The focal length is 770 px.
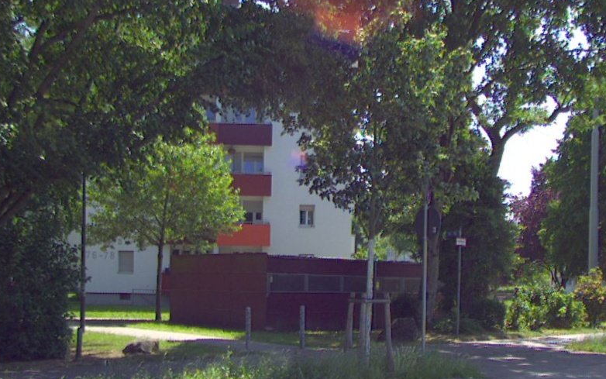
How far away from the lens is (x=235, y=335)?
19.9 metres

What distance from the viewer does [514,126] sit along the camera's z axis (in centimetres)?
2552

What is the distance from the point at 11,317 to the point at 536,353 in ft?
36.1

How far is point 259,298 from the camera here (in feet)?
72.8

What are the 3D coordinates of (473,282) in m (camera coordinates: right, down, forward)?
(5.22, 2.78, 23.88)

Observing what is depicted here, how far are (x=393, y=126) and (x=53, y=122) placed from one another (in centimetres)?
583

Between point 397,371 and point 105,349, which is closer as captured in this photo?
point 397,371

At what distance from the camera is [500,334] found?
21384 mm

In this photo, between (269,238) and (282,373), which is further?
(269,238)

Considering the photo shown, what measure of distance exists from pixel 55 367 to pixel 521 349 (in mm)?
10457

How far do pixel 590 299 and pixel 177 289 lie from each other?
14.3 metres

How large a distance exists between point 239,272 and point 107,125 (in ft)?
33.9

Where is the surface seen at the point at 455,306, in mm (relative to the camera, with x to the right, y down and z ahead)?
(4389, 3276, 22394)

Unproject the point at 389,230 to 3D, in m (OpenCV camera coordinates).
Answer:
(3.79, 1.80, 34.35)

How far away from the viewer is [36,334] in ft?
41.9

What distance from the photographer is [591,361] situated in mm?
15575

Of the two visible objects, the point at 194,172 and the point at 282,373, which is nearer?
the point at 282,373

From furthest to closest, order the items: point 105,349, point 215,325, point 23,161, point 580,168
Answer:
point 580,168 > point 215,325 > point 105,349 > point 23,161

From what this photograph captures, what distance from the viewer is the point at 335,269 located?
79.0 feet

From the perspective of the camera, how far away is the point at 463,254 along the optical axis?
20672 millimetres

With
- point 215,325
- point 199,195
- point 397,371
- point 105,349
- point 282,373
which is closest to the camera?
point 282,373

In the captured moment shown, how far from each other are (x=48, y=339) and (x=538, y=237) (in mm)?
42184

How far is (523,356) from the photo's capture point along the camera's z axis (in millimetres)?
16089
